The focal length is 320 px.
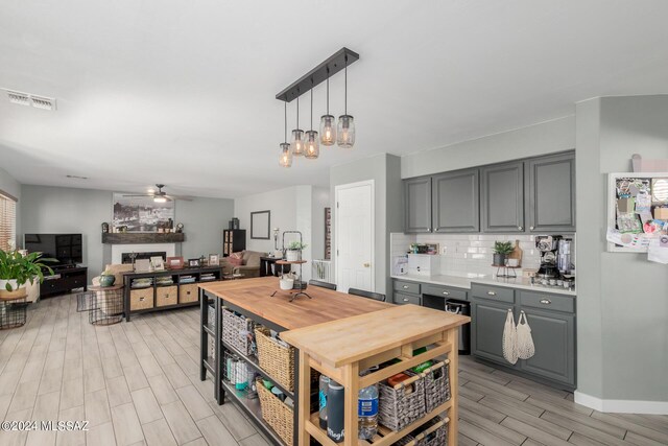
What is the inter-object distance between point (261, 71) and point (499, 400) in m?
3.32

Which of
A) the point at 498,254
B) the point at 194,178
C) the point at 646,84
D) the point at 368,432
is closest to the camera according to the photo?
the point at 368,432

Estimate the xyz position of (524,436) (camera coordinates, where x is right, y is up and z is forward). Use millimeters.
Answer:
(1387, -1550, 2359)

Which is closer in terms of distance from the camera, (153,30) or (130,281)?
(153,30)

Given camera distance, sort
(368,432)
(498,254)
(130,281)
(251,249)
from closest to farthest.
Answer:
1. (368,432)
2. (498,254)
3. (130,281)
4. (251,249)

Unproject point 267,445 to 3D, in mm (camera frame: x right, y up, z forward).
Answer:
(-454, -1524, 2221)

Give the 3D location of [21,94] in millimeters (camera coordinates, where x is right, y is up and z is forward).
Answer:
(-2489, 1022, 2580)

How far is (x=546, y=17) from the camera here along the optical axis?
1.71 meters

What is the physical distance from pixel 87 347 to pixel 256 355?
9.87 feet

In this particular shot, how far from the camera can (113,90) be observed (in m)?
2.56

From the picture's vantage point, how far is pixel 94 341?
166 inches

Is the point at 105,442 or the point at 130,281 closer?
the point at 105,442

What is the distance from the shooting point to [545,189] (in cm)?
329

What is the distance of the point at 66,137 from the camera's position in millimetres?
3793

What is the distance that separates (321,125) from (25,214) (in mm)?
8979

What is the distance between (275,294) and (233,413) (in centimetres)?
99

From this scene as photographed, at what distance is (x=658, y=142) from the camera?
265 cm

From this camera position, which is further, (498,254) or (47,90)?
(498,254)

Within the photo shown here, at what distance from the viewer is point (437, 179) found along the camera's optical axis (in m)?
4.25

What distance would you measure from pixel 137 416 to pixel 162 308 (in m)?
3.24

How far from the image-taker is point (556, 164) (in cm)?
321

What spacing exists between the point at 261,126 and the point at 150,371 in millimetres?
2794

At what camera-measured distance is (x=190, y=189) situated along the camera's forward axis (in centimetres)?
846
